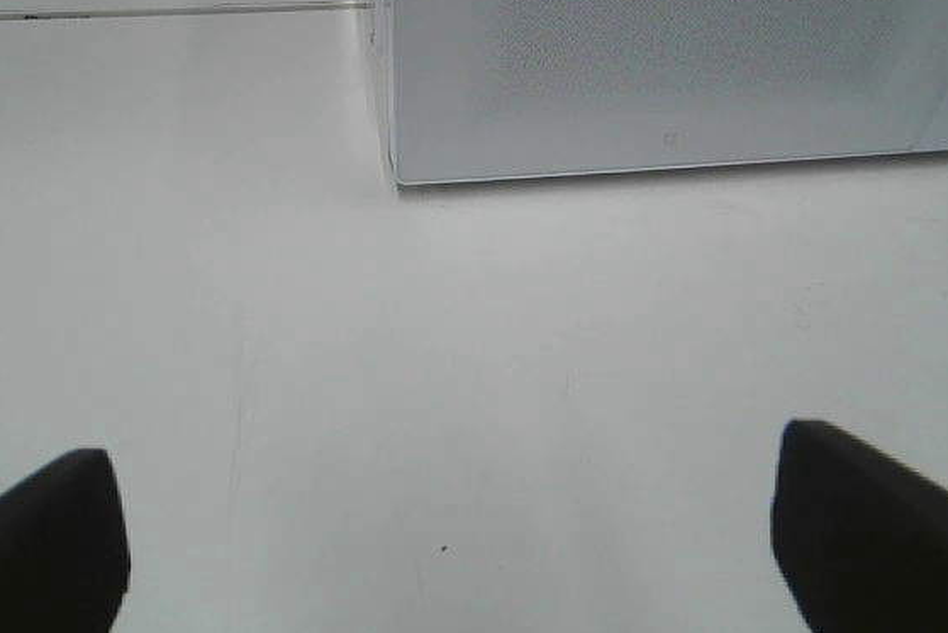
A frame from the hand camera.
fingers to the microwave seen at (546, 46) how far
[cm] Round it. Tell me briefly.
Estimated at 39 cm.

